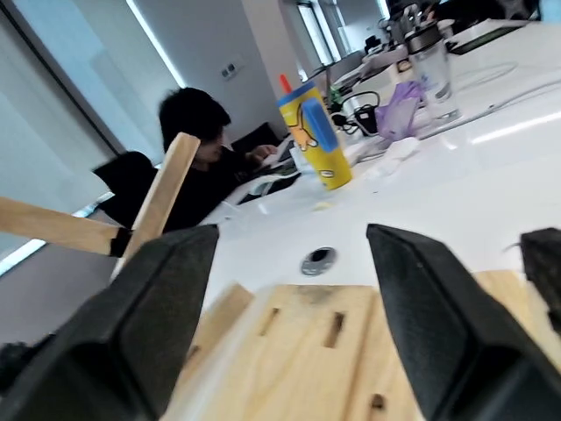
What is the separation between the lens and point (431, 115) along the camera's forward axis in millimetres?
556

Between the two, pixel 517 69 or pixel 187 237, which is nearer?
pixel 187 237

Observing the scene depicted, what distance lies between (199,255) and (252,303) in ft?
0.874

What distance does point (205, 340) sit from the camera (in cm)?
32.6

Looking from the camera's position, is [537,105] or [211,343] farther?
[537,105]

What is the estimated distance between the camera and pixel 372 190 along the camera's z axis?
47.1 centimetres

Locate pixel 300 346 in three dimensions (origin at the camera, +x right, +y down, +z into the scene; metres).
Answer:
(0.014, 0.110, 0.237)

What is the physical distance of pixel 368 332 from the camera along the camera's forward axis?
215 mm

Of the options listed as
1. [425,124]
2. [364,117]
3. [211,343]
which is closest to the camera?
[211,343]

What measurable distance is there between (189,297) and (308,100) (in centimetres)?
46.6

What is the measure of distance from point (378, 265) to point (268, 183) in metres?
0.756

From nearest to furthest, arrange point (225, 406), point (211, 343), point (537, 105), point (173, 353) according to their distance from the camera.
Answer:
point (173, 353) < point (225, 406) < point (211, 343) < point (537, 105)

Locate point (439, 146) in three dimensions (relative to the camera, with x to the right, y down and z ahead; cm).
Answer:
(27.3, -13.4, 47.1)

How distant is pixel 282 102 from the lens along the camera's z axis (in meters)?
0.503

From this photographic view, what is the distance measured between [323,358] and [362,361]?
3.2 centimetres

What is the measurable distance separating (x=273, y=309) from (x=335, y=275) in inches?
3.44

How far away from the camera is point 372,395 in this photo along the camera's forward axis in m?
0.176

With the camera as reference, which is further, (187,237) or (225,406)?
(225,406)

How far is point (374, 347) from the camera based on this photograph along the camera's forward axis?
0.662 ft

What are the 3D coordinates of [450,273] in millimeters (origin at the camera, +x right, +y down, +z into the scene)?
(38, 12, 62)

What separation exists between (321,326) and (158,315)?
20.4 centimetres

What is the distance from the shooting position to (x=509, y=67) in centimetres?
62.2

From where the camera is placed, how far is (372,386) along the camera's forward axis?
0.180 meters
